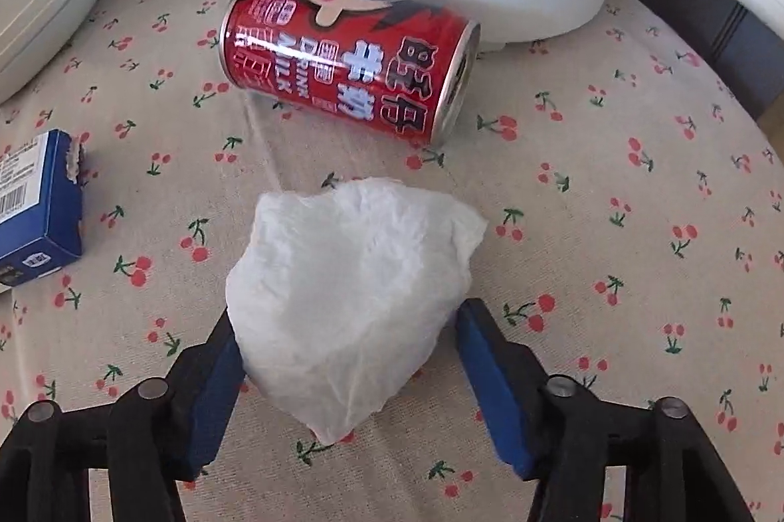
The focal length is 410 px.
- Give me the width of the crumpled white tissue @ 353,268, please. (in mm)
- ~59 mm
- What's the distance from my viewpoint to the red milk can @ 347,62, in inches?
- ~4.8 in
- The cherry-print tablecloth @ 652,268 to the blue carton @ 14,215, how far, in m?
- ~0.250 m
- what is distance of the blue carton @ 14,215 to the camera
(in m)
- ~0.123 m
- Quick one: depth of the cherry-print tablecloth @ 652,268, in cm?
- ~12.2 cm
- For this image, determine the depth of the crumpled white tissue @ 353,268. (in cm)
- ~10.3 cm
